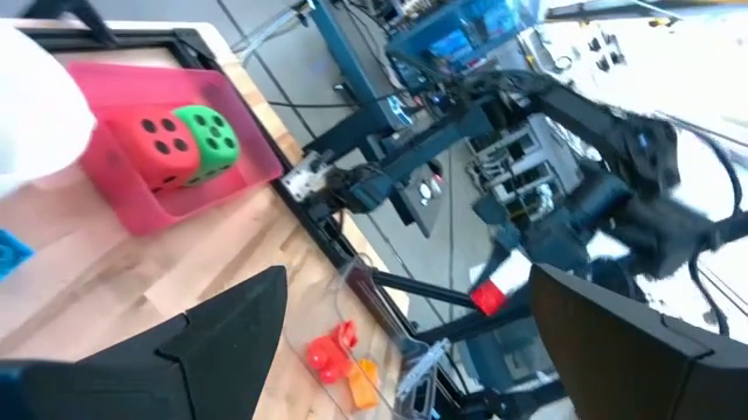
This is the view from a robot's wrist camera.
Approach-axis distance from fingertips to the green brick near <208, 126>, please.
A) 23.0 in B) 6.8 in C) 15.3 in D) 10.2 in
C
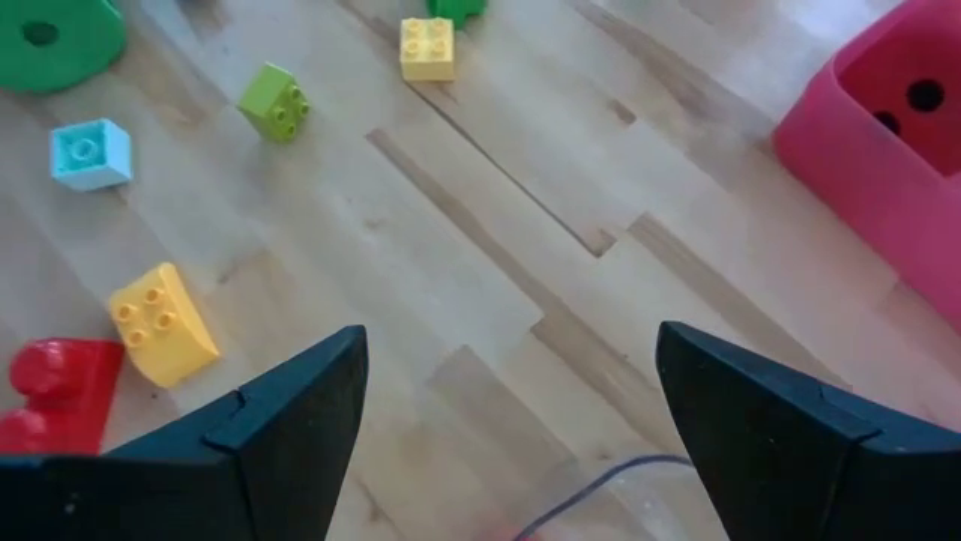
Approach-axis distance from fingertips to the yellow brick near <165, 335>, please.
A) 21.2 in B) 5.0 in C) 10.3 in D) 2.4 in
B
